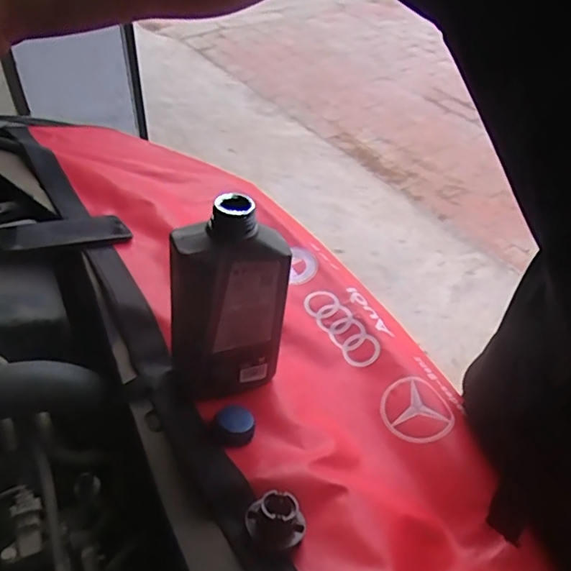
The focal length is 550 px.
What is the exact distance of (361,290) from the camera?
0.76 metres

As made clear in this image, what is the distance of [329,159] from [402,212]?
118 millimetres

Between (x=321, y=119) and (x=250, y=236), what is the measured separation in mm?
211

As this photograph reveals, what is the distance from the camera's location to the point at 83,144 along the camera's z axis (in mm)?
940

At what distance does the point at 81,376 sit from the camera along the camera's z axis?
0.61 m

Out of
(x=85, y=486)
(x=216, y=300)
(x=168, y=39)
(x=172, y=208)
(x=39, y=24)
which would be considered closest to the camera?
(x=39, y=24)

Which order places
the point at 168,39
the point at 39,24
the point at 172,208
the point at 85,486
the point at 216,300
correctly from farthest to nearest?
the point at 172,208, the point at 85,486, the point at 216,300, the point at 168,39, the point at 39,24

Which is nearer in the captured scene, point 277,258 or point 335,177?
point 277,258

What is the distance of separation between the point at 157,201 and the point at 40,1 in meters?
0.47

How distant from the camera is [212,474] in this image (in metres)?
0.52

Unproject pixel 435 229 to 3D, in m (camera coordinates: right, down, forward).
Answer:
(0.191, -0.072, 0.701)

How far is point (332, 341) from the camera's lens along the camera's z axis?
71.8 centimetres

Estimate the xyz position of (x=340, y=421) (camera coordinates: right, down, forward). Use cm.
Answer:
(6.2, 15.2, 61.9)

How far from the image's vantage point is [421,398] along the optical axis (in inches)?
25.75

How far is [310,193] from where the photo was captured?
67.0 cm

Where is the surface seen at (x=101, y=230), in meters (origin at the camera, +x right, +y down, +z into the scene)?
(-0.260, -0.078, 0.779)

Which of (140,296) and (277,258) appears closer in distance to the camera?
(277,258)

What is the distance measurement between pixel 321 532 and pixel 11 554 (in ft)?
0.93

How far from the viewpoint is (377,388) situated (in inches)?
26.39

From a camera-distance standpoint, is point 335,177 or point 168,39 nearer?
point 168,39

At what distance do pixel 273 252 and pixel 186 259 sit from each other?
8.4 cm

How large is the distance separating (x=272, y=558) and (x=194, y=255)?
0.867 ft

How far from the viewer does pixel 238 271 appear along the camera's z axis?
50.1 centimetres
